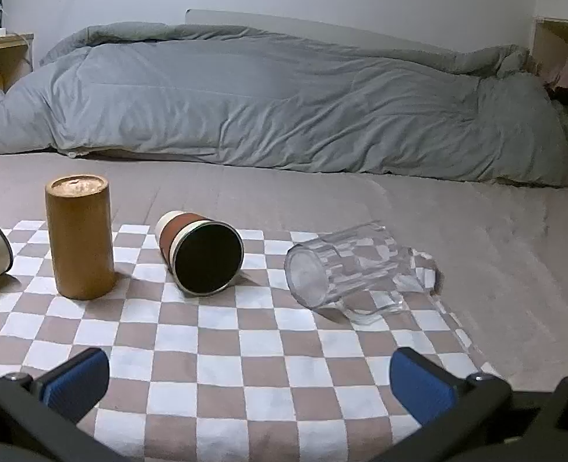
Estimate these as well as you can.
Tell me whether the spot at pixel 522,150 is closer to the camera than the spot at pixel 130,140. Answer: No.
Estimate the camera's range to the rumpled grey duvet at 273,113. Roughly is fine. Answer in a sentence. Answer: Its depth is about 115 cm.
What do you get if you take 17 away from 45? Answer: 28
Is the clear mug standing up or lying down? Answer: Lying on its side
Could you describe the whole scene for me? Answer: A brown and white checkered cloth is spread over a flat, plain surface, with a tan cylinder, a banded cup and a clear mug on it. A grey duvet is bunched up along the back in front of a pale wall. Two blue-padded gripper fingers reach in from the bottom corners.
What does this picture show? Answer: It shows a gripper's view of a few cup-like and cylindrical items on a checkered cloth, with a crumpled grey duvet behind them.
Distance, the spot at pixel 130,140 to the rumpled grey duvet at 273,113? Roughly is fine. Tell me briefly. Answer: Around 39 cm, point to point.
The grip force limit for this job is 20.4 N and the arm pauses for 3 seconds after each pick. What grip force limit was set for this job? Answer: The grip force limit is 20.4 N.
